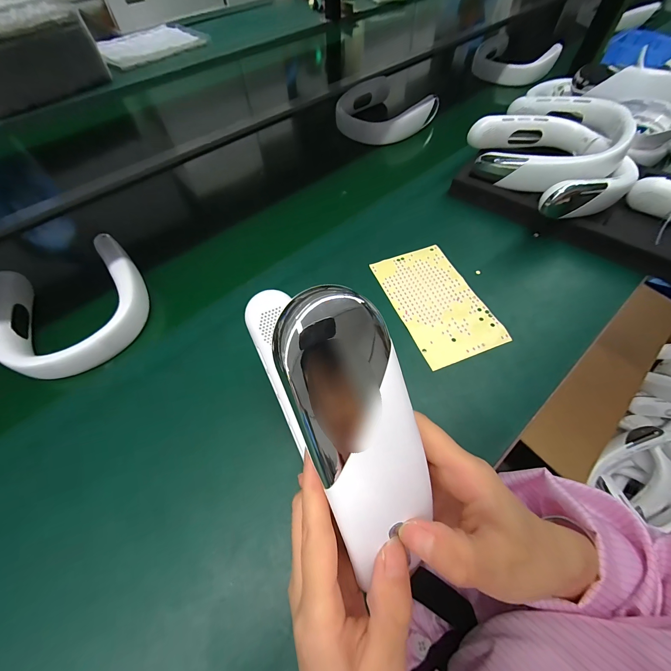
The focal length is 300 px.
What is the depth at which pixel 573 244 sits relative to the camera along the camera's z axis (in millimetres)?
449

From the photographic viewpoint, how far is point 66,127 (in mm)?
892

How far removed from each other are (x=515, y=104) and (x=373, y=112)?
35.0 cm

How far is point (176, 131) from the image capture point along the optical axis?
1341 millimetres

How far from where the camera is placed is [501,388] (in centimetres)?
35.7

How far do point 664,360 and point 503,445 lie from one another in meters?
0.882

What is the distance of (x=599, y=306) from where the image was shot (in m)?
0.407

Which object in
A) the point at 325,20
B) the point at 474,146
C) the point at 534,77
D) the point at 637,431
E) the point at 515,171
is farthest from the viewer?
the point at 325,20

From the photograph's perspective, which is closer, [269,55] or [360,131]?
[360,131]

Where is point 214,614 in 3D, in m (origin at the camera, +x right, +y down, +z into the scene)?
(-0.103, 0.237, 0.255)

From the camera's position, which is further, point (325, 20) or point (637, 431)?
point (325, 20)

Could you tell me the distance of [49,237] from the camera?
123.8 centimetres

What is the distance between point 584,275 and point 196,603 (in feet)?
1.943

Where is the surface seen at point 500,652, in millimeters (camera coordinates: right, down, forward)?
(114, 219, 207)

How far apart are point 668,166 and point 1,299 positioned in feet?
3.569

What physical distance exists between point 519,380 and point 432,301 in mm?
145

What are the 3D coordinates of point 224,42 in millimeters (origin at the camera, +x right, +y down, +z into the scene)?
(-396, -1043, 1069)

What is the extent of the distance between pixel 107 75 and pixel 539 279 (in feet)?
4.187

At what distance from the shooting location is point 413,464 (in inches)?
5.70

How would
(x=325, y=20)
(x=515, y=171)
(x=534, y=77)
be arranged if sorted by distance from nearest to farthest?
(x=515, y=171) < (x=534, y=77) < (x=325, y=20)

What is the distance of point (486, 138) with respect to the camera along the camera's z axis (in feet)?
1.721

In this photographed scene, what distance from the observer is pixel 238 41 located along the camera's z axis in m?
1.085

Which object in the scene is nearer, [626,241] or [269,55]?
[626,241]
